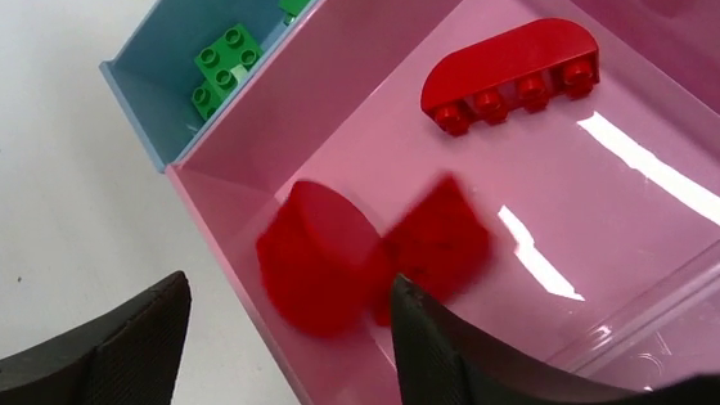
<question>If the arm must grab whichever item is horizontally nearer the right edge of the image, which does it take, the blurred red brick at (367, 255) or the arched red brick at (514, 75)?</question>
<answer>The arched red brick.</answer>
<question>From the camera's view, which side of the arched red brick at (514, 75) should you push, left or right, to slide it toward the blurred red brick at (367, 255)?</question>
<answer>Right.</answer>
<question>If the picture were mirrored top-to-bottom, would the blurred red brick at (367, 255) then sit nearer the bottom edge than the arched red brick at (514, 75)?</question>
<answer>No.</answer>
